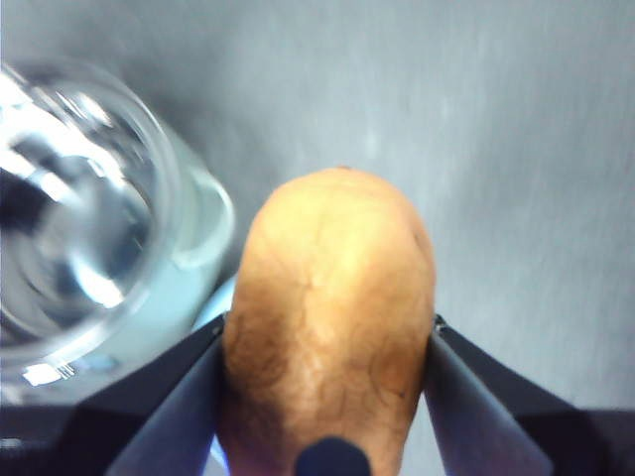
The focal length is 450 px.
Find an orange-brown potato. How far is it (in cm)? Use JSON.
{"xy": [327, 317], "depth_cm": 9.1}
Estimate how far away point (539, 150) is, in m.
0.442
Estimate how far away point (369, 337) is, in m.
0.093
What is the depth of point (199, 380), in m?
0.098
